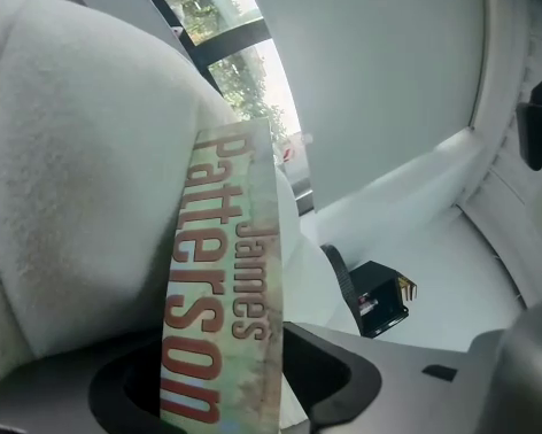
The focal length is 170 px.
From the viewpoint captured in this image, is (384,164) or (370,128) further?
(384,164)

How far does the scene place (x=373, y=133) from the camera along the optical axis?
869 millimetres

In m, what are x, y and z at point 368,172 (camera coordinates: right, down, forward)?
(0.620, -0.286, 1.066)

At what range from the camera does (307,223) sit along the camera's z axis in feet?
3.425

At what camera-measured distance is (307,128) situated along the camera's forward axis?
2.334ft

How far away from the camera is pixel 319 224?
1.036 metres

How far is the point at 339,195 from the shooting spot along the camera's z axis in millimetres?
1105

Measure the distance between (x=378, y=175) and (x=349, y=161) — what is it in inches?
13.22

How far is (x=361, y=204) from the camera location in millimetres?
1052

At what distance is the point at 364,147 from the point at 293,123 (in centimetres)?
48.2

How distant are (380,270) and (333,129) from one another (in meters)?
1.106

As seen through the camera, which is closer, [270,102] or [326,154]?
[270,102]

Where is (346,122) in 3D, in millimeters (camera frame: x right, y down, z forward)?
(357, -440, 759)

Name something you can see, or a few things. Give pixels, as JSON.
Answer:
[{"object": "window", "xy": [218, 24]}]

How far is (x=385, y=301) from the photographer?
122.5 centimetres

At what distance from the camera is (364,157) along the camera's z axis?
3.177ft

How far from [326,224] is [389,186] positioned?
19.19 inches

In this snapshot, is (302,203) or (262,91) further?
(302,203)
